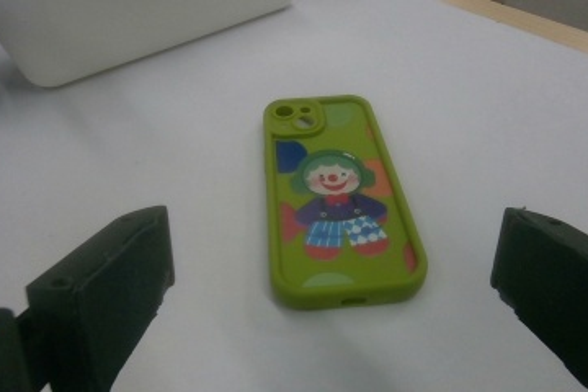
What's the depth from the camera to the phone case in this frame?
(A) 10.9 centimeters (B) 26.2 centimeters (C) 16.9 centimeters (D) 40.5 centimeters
(C) 16.9 centimeters
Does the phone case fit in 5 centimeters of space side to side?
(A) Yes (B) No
(B) No
